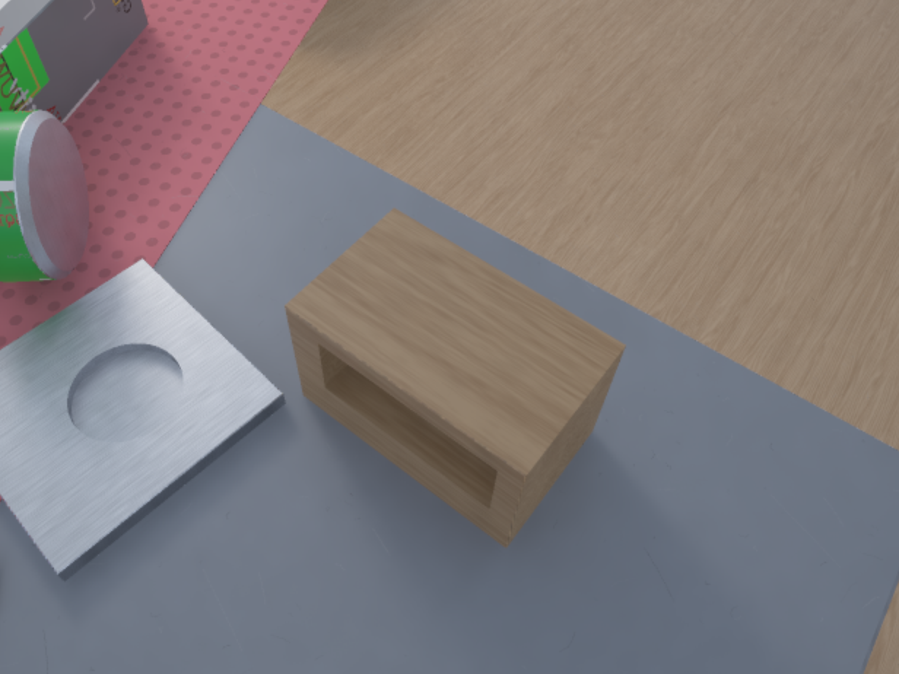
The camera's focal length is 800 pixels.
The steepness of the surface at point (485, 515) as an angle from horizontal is 90 degrees.
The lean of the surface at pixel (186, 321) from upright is 90 degrees.
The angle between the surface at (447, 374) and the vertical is 90 degrees.
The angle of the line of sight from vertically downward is 34 degrees.
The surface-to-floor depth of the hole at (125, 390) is 0.006 m.
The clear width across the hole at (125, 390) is 0.053 m.
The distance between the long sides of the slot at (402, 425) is 0.036 m.
